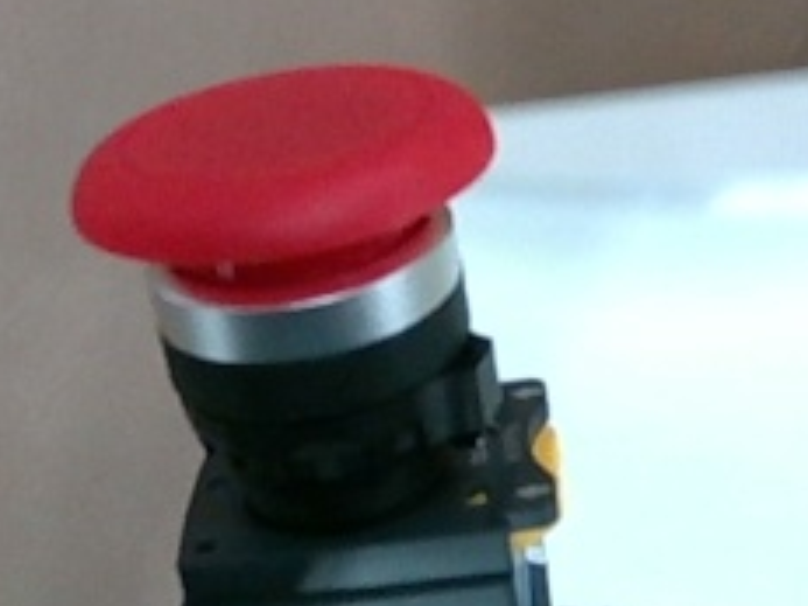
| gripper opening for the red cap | 38 mm |
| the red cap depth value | 118 mm |
